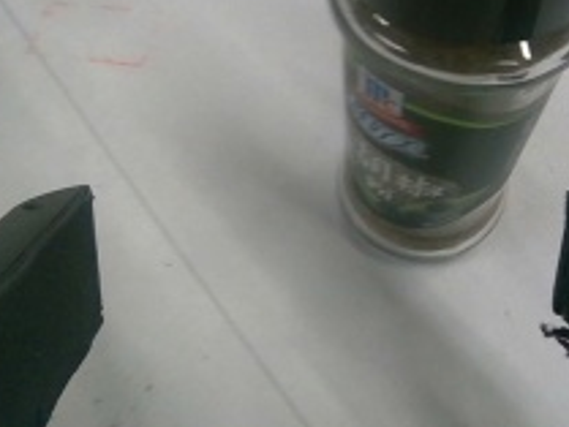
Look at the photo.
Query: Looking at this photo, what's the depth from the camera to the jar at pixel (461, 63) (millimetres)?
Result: 81 millimetres
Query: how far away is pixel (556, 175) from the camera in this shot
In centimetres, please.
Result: 15.6 centimetres
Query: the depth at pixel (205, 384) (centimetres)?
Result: 14.3 centimetres
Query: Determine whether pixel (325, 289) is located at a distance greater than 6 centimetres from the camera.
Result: Yep
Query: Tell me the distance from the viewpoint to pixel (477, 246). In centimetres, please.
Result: 15.1 centimetres
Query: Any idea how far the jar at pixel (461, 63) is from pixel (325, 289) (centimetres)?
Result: 8.1 centimetres
